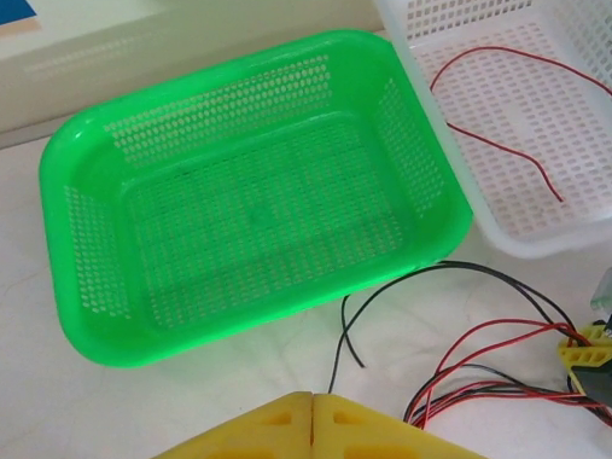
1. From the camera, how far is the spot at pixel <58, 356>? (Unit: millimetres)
485 millimetres
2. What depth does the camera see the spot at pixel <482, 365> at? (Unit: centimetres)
45.2 centimetres
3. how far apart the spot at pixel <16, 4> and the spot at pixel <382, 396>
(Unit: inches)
20.7 inches
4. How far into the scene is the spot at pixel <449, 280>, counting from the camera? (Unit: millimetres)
485 millimetres
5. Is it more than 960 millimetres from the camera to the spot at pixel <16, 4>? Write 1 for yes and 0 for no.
0
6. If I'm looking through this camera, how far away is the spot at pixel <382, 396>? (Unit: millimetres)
449 millimetres
